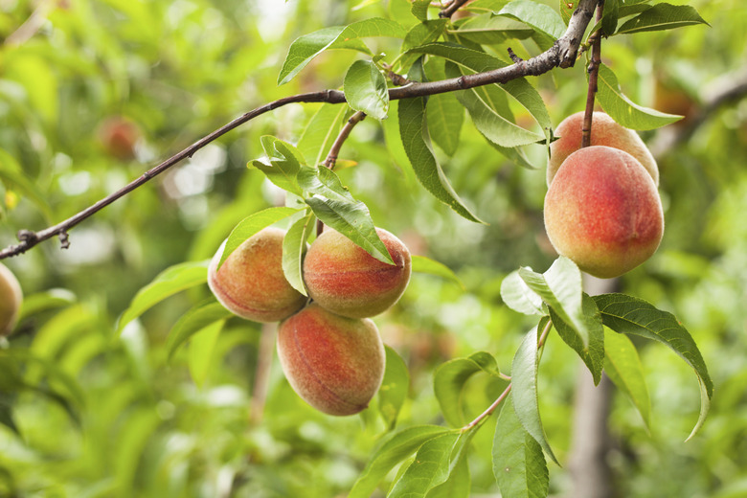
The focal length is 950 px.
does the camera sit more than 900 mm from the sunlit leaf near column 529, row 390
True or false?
False.
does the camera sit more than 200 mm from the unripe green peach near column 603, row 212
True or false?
True.
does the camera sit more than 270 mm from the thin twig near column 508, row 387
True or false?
True.
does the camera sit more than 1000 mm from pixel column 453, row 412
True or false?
False.
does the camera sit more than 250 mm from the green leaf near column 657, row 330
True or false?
True.
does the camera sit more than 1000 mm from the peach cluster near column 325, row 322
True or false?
False.
